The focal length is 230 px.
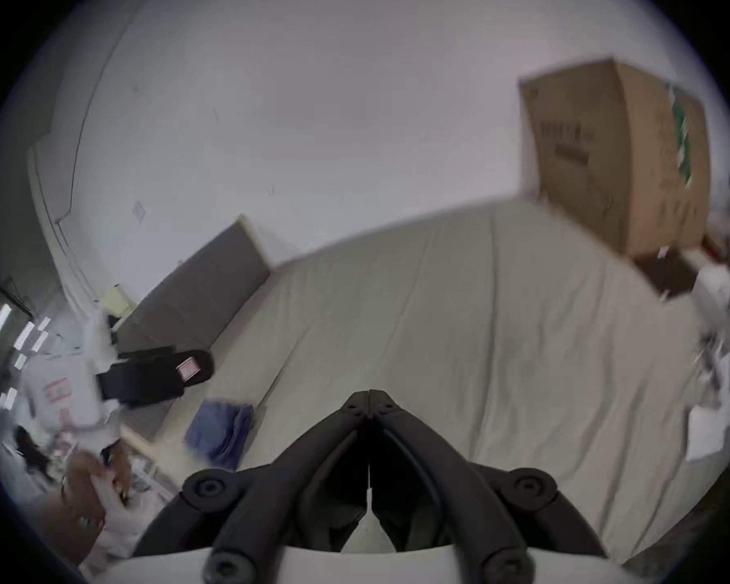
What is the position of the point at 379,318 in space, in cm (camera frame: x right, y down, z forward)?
(3.6, 6.7, 57.5)

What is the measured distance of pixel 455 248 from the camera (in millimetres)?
686

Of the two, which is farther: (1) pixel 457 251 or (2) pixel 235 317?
(2) pixel 235 317

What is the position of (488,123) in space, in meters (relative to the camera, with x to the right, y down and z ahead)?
(0.502, -0.692, 0.689)

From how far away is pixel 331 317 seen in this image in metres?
0.662

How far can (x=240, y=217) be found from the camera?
119.3cm

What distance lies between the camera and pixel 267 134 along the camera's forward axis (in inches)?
34.65

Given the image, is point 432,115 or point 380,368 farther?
point 432,115

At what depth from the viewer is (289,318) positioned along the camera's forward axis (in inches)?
29.95

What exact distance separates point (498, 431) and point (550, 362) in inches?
6.03

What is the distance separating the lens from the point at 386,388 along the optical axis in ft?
1.334

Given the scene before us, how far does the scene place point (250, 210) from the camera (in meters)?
1.161

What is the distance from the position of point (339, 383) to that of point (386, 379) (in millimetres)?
103

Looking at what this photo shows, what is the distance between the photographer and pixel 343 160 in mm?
926

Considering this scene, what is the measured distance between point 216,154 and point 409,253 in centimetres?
117.6

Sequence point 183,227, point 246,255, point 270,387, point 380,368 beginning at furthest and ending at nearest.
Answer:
point 183,227
point 246,255
point 270,387
point 380,368

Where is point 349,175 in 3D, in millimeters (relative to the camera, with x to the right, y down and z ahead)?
(-72, -530, 968)

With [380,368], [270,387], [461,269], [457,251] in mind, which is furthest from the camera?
[457,251]

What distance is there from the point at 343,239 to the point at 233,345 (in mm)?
735

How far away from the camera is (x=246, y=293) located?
111.3 centimetres

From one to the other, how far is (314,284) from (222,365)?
0.467 meters

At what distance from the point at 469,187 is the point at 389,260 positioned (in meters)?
0.519

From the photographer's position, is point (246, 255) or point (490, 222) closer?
point (490, 222)
